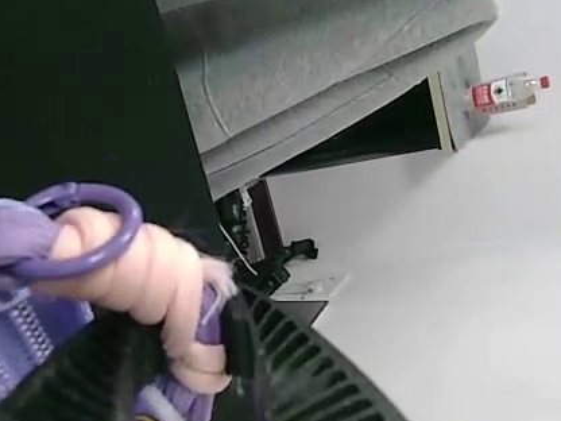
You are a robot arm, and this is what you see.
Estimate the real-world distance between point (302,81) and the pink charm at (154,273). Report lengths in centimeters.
59.6 centimetres
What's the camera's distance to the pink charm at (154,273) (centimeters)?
11.4 centimetres
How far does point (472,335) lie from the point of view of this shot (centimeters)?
125.6 centimetres
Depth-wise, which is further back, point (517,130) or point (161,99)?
point (517,130)
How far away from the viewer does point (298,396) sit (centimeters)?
10.1 centimetres
